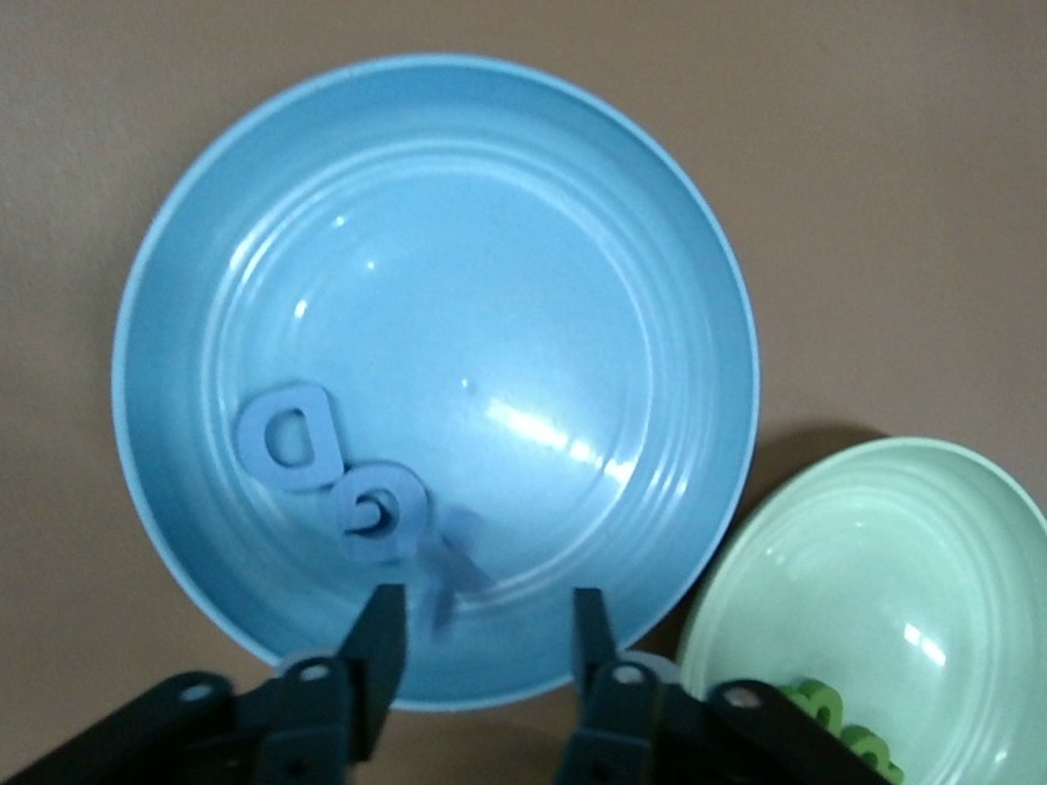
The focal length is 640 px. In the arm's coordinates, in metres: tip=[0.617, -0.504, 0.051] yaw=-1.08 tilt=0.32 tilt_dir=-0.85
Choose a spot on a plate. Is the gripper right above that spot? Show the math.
Plate: pixel (437, 249)
Spot straight below the gripper: (453, 585)
Error right in the picture ≈ -0.002 m
Error up in the picture ≈ 0.111 m
Picture right, in the arm's axes = (cos(yaw), sin(yaw)) = (cos(-1.08), sin(-1.08)) = (0.471, -0.882)
Picture up, in the arm's axes = (-sin(yaw), cos(yaw)) = (0.882, 0.471)
Move = error right × picture right + error up × picture up = -0.002 × (0.471, -0.882) + 0.111 × (0.882, 0.471) = (0.097, 0.054) m
Goal = tip + move = (0.617, -0.504) + (0.097, 0.054) = (0.714, -0.450) m
Distance to move = √(0.097² + 0.054²) = 0.111 m
Lined up (within 0.02 m)? 0.111 ≥ 0.02, so no
